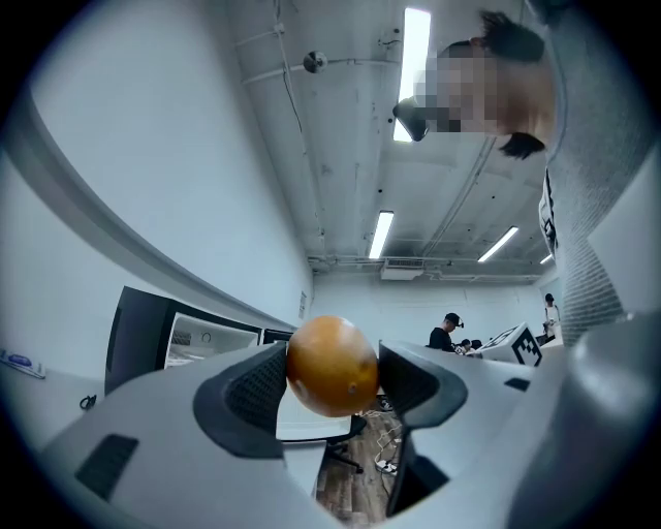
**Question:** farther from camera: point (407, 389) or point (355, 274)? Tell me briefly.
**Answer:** Point (355, 274) is farther.

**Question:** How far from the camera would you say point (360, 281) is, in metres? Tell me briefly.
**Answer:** I'd say 3.93 m.

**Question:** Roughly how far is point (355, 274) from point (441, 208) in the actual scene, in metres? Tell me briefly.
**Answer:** Estimated: 2.49 m.

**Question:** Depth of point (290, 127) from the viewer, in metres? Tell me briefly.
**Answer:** Maybe 1.45 m.

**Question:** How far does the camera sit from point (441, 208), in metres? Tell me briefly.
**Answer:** Looks like 2.41 m.

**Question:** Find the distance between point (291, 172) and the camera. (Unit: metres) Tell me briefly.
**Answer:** I'd estimate 1.95 m.

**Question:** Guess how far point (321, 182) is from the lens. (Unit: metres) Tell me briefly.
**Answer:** Approximately 2.22 m.

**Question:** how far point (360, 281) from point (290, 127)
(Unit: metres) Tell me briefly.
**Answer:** That's roughly 3.44 m.

